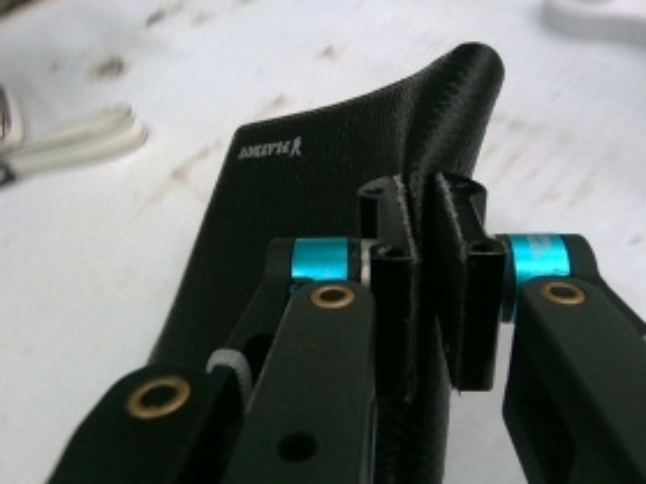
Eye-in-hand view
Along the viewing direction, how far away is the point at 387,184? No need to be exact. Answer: 11 cm
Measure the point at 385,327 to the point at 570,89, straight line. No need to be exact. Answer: 20 cm
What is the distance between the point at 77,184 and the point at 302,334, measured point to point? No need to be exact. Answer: 25 cm
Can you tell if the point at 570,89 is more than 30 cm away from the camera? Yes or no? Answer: no
